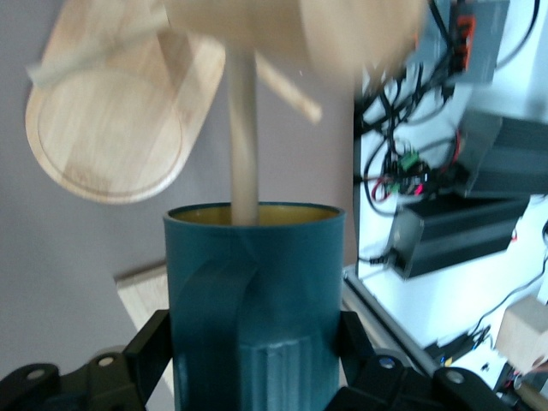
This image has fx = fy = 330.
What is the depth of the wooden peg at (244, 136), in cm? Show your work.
Physical size ≈ 2.8 cm
Endpoints: (230, 137), (257, 136)
Size in the image = √((257 - 230)² + (137 - 136)²) = 27 px
Depth = focal length × physical size / size in the image = 330 × 2.8 / 27 = 34.2 cm
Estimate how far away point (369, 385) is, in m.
0.097
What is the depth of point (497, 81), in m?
0.482
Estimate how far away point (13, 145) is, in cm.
28.6
